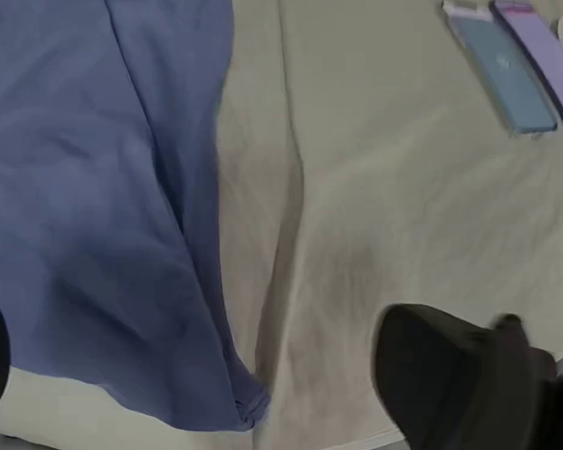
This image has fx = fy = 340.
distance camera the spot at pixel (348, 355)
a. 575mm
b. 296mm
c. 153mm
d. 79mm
c.

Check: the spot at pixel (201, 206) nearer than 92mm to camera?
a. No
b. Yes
a.

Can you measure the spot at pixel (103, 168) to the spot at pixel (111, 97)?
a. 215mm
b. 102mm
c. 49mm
c.

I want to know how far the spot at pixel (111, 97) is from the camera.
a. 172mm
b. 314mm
a.

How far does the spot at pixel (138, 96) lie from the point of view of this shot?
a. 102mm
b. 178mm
b.

